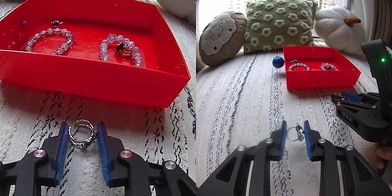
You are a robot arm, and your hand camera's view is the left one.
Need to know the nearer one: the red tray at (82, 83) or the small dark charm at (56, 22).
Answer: Pretty sure it's the red tray.
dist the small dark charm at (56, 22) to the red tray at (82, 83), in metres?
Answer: About 0.150m.
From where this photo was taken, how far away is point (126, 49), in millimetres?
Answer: It's about 191mm away.
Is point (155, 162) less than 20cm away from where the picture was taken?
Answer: yes
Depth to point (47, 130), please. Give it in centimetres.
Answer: Roughly 13.1cm.
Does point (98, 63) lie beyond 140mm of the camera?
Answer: no
